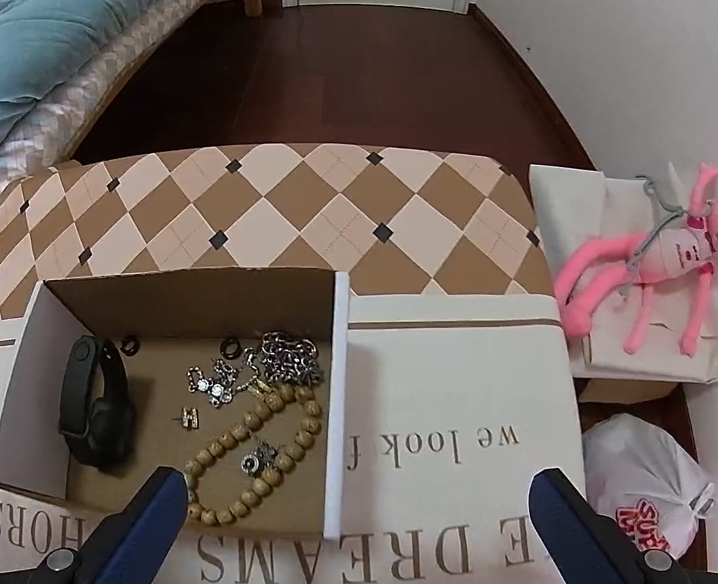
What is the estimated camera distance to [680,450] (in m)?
0.478

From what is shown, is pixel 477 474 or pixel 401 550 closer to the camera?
pixel 401 550

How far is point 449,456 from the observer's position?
215 millimetres

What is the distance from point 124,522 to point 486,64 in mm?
1781

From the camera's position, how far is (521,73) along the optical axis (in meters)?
1.356

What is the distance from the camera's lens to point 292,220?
0.999ft

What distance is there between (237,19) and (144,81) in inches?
26.22

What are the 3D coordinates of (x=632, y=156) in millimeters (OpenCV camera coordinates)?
(643, -351, 788)

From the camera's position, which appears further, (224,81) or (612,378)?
(224,81)

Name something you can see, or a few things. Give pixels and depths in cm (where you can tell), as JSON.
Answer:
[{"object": "open cardboard box", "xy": [27, 381], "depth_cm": 16.9}, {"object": "silver chain", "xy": [291, 357]}, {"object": "black smartwatch", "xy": [101, 407], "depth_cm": 19.1}, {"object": "pink plush toy", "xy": [662, 267], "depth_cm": 56.5}, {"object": "wooden bead bracelet", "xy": [254, 454]}]

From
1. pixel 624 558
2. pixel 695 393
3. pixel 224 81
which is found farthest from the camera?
pixel 224 81

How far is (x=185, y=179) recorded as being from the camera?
1.085 ft

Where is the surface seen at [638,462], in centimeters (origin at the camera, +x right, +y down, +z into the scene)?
(45.3, 25.4, 50.8)

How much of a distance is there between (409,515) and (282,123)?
1.137 meters

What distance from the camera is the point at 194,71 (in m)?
1.347

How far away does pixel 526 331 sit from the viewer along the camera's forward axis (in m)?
0.261

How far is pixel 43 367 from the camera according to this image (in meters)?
0.184

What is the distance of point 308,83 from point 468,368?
128.5 cm
